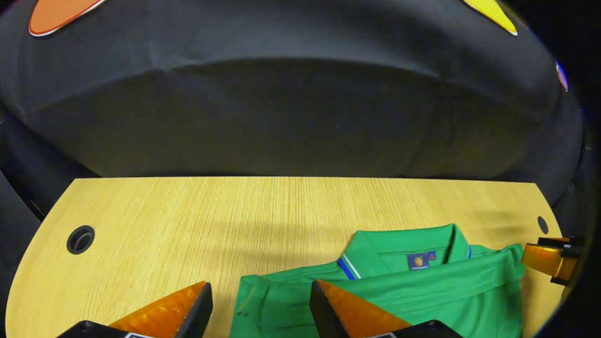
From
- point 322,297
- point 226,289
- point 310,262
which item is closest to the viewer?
point 322,297

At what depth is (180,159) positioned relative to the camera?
0.941 feet

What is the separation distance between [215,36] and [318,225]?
25.9 cm

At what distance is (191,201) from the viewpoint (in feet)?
0.872

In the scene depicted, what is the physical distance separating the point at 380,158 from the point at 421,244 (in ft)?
0.455

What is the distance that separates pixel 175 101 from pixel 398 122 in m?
0.269

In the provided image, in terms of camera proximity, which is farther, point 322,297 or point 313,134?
point 313,134

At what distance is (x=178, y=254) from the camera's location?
0.652ft

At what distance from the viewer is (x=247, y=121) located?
25.7cm

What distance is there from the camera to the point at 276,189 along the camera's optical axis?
293mm

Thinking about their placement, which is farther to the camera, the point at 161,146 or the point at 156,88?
the point at 161,146

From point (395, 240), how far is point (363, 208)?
65mm

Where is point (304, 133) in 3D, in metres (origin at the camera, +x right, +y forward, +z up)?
(0.005, 0.272, 0.049)

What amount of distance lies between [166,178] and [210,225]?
0.133m

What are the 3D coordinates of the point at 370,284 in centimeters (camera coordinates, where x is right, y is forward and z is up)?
(6.8, 17.7, -11.5)

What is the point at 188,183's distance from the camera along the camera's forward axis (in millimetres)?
293

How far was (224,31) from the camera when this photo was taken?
186mm

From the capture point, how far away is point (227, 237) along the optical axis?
0.224 meters

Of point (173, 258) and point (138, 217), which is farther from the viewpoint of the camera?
point (138, 217)

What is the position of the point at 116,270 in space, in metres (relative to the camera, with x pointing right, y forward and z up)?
(-0.199, 0.165, -0.121)

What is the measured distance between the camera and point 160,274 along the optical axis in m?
0.174

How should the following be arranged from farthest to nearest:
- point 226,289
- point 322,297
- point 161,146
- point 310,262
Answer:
1. point 161,146
2. point 310,262
3. point 226,289
4. point 322,297

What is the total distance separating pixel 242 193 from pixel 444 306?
0.276 meters
